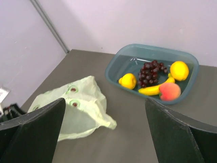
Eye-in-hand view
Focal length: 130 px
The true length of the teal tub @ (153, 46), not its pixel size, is 36.5 centimeters.
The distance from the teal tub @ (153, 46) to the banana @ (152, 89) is 22.0 centimeters.
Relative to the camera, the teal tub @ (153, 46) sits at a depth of 62.4 centimeters.
